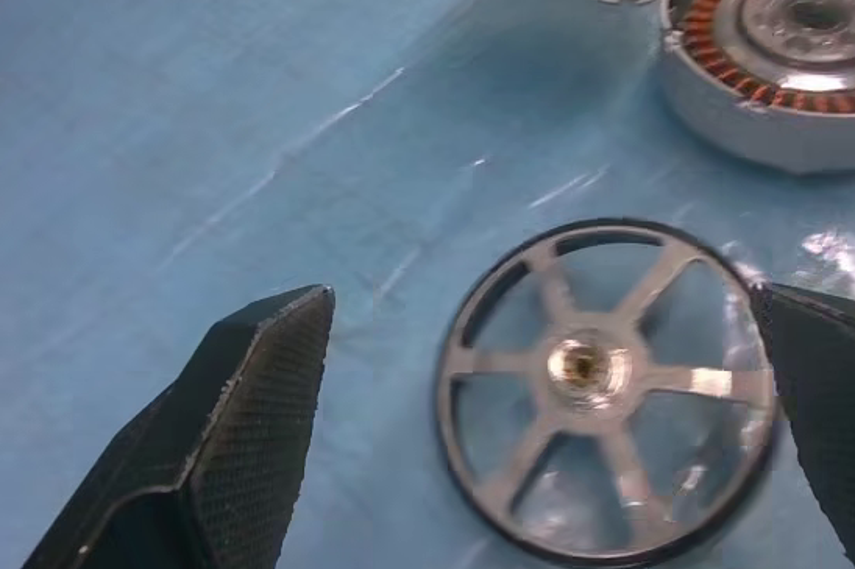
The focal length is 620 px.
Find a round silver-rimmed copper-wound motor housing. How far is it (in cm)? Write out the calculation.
Pixel: (592, 371)
Edges: (560, 228), (647, 564)
Apparent size = √((647 − 560)² + (564 − 228)²) = 347 px
Physical size ≈ 8.2 cm
Depth = focal length × physical size / apparent size = 620 × 8.2 / 347 = 14.7 cm
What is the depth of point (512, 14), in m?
0.257
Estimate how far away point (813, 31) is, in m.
0.187
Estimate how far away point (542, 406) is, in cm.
14.4
